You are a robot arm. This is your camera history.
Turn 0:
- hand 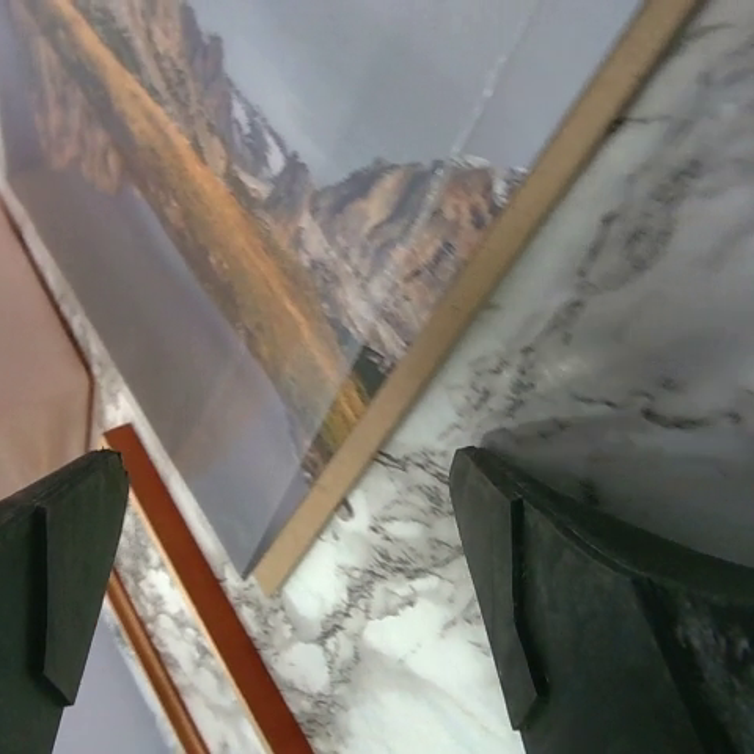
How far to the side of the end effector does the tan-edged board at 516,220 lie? The lateral shift required before the jaws line up with the tan-edged board at 516,220 is 0.044 meters right.
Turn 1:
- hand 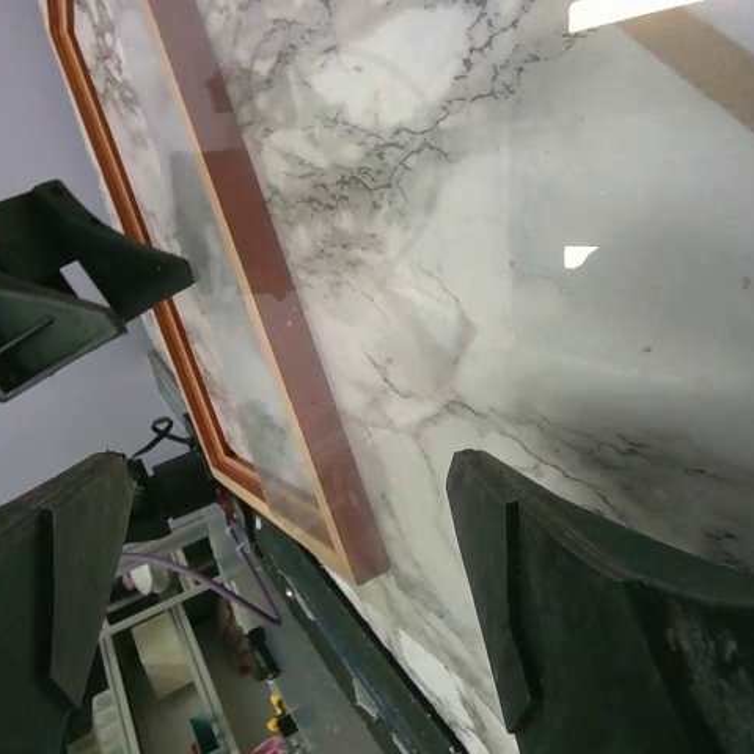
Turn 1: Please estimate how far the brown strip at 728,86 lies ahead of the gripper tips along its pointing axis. Ignoring sideways offset, the brown strip at 728,86 is ahead of the fingertips along the tool axis by 0.007 meters.
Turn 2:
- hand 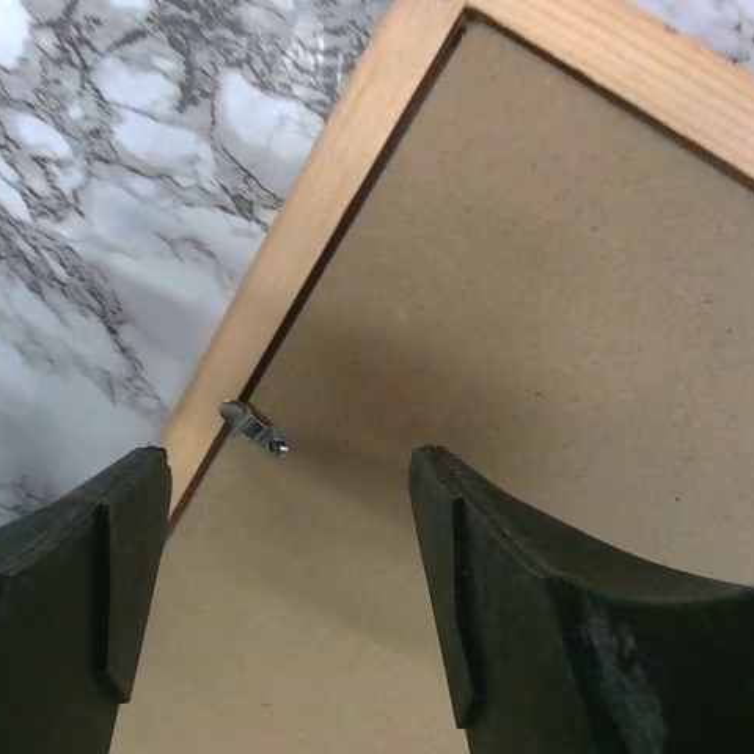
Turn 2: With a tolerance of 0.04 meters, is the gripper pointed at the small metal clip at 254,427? Yes.
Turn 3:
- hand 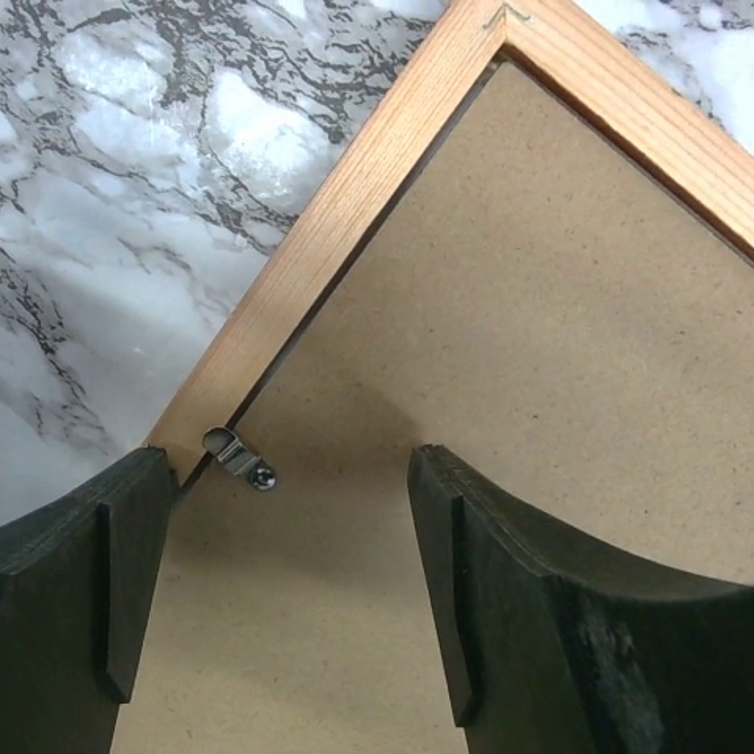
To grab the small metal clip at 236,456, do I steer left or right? To grasp the small metal clip at 236,456, the jaws have to slide left.
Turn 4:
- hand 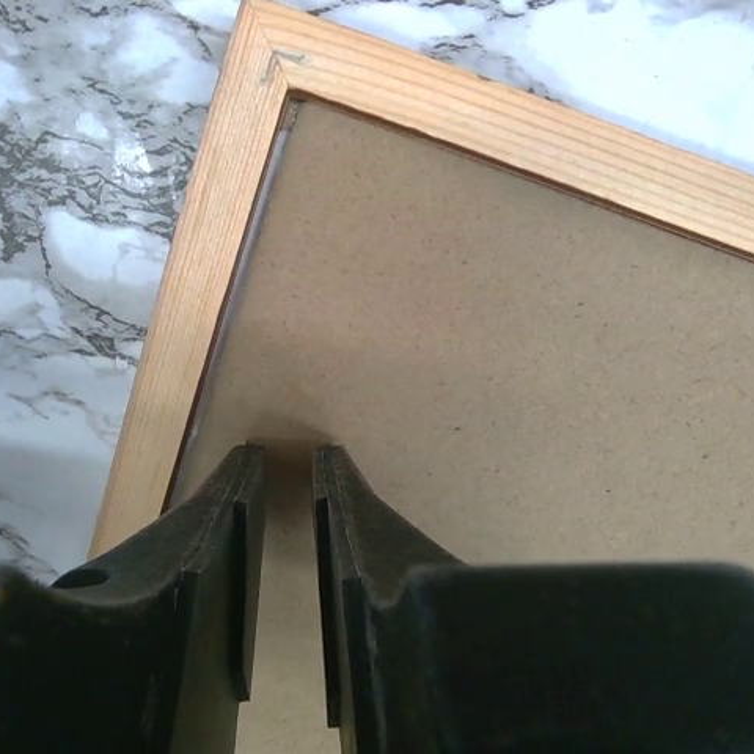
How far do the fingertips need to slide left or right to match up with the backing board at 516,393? The left/right displacement of the backing board at 516,393 relative to the tool tip is 0.053 meters right.
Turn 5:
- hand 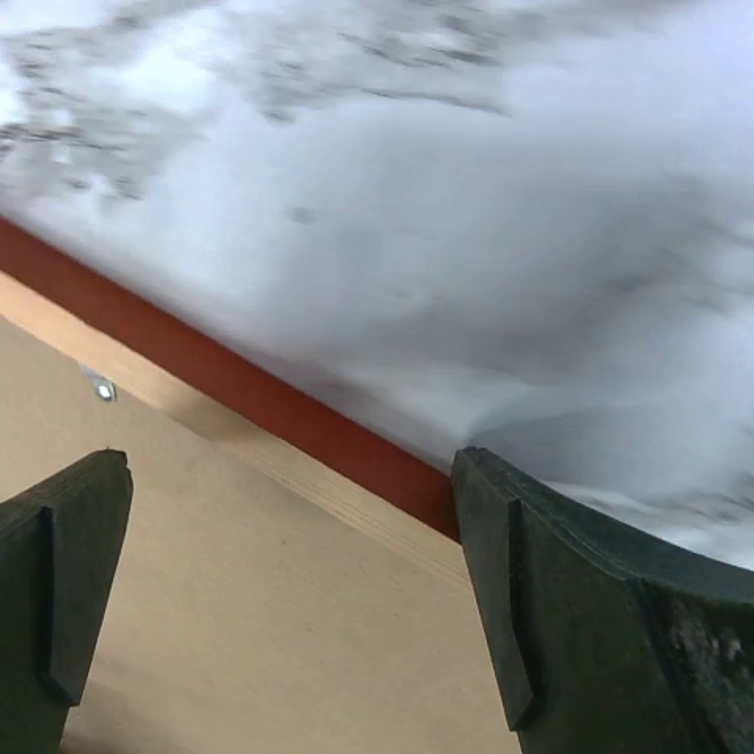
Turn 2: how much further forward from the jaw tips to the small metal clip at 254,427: Measured along the approach axis, the fingertips are short of the small metal clip at 254,427 by 0.021 meters.
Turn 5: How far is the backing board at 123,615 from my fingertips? The gap from the gripper tips to the backing board at 123,615 is around 0.157 meters.
